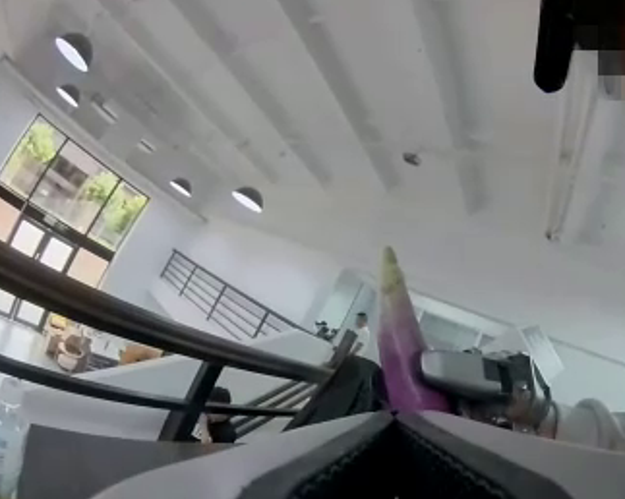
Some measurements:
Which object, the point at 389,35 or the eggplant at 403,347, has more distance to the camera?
The point at 389,35
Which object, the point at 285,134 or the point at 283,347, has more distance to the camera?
The point at 285,134
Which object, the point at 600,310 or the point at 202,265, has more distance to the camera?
The point at 202,265
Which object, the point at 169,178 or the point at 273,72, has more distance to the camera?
The point at 169,178
